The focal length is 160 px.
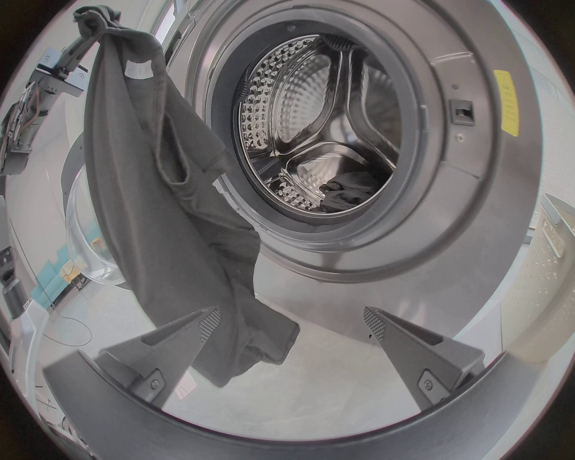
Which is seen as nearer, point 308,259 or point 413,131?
point 413,131

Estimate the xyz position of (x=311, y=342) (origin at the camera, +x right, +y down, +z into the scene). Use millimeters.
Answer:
(61, 308, 362)

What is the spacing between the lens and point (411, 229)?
0.138 m

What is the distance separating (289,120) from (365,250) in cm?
46.0

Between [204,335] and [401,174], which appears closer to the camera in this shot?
[204,335]

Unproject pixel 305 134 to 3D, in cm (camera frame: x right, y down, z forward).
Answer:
(5.1, -28.5, 42.9)

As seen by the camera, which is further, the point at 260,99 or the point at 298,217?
the point at 260,99

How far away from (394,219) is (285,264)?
213 mm

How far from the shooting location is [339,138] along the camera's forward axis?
37.7 cm

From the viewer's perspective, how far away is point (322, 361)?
313mm

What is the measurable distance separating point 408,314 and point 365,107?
17.40 inches

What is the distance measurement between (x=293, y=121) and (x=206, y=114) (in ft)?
1.003

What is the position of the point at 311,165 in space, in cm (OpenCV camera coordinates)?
(7.4, -20.7, 48.5)

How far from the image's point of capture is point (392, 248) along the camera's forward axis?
0.162 meters

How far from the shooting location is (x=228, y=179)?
282mm

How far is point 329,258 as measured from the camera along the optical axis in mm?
232

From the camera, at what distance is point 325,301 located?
11.73 inches

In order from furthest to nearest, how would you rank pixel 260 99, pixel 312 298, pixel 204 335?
pixel 260 99
pixel 312 298
pixel 204 335

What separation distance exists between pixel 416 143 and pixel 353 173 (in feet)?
0.758

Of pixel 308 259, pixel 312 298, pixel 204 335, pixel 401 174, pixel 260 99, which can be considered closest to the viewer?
pixel 204 335

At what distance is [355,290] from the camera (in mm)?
231

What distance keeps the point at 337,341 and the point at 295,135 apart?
0.617 meters

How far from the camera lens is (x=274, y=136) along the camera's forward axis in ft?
1.615
